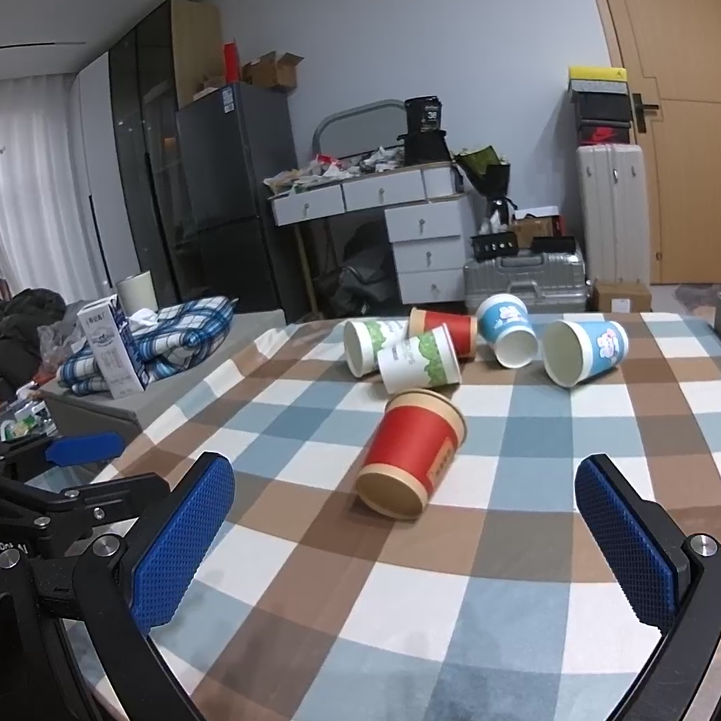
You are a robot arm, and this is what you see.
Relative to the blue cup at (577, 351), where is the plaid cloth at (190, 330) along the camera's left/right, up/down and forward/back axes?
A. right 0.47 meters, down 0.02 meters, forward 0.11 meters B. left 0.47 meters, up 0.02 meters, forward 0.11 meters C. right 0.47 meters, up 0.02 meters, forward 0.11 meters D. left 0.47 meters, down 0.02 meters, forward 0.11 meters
B
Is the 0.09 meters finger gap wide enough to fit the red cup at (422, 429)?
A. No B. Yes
B
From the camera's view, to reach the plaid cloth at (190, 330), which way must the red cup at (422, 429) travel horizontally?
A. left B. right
A
